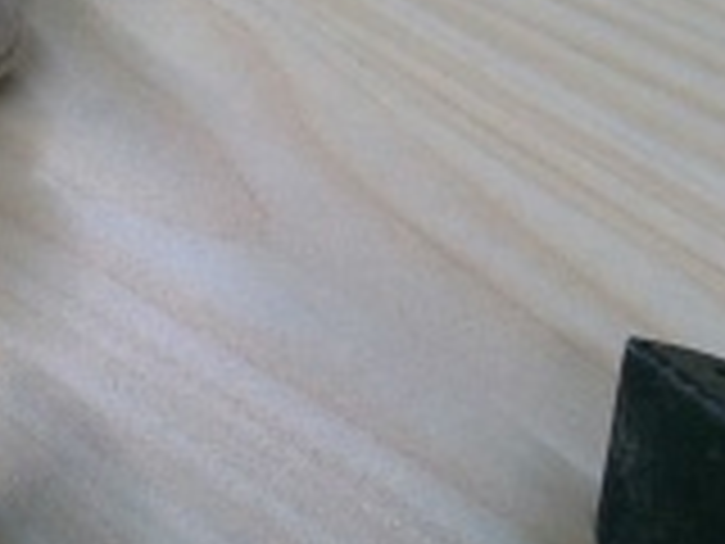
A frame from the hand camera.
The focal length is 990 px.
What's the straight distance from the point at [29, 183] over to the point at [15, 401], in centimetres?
3.2 centimetres
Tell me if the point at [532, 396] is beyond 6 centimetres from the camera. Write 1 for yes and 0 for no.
1
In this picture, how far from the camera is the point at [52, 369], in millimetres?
114 millimetres
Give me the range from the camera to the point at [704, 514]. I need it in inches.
3.2 inches
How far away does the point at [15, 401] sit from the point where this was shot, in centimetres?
11.2 centimetres
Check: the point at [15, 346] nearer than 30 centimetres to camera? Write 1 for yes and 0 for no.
1
